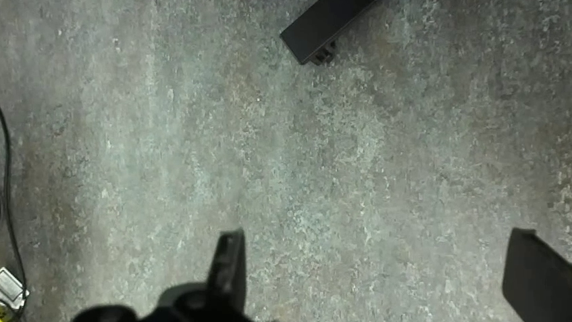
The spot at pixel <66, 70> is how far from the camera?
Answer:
Estimated at 118.9cm.
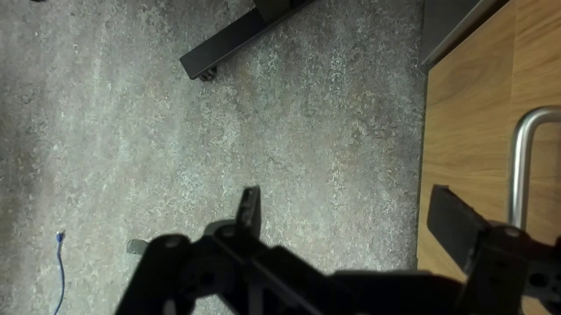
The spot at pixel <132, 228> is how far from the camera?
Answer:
Estimated at 105.2cm.
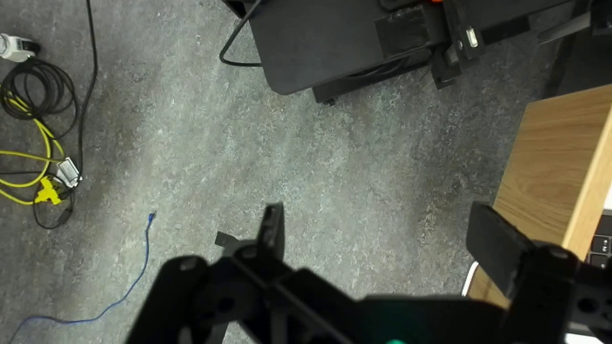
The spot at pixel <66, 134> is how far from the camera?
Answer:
Estimated at 129.2cm.
